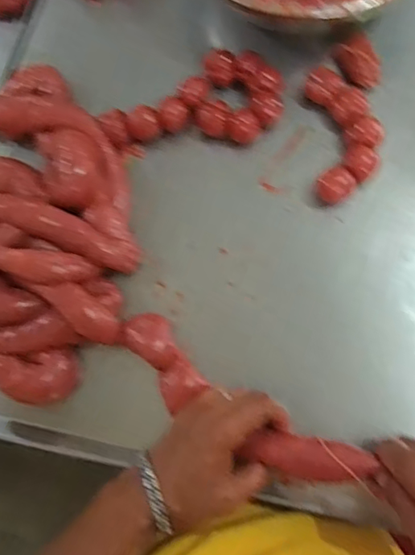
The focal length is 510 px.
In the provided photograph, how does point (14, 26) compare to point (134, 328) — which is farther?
point (14, 26)

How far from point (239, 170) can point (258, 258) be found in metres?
0.094

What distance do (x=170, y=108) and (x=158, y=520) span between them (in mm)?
367

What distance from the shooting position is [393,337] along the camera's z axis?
508 millimetres

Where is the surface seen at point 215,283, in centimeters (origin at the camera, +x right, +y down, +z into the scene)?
(0.9, 0.2, 51.9)

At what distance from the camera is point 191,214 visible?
20.49 inches

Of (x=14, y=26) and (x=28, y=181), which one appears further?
(x=14, y=26)

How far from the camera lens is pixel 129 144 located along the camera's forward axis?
0.534 meters

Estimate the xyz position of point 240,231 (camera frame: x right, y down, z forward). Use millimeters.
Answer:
(34, -49, 519)

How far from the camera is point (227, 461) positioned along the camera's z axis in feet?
1.379

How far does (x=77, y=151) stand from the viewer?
502 mm

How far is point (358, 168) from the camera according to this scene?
1.600 ft

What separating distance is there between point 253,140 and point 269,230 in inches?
3.80

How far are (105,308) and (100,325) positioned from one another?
0.048ft

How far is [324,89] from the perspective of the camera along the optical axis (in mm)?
504

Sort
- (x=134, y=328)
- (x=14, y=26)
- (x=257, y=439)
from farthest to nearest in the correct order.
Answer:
(x=14, y=26) → (x=134, y=328) → (x=257, y=439)

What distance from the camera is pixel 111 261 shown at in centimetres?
49.4

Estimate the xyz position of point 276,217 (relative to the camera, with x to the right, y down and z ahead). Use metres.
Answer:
(0.072, -0.064, 0.519)

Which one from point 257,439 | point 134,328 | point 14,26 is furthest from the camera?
point 14,26

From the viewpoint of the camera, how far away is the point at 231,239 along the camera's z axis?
0.520 metres

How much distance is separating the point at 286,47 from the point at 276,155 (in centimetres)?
14.1

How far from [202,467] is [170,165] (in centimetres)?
28.5
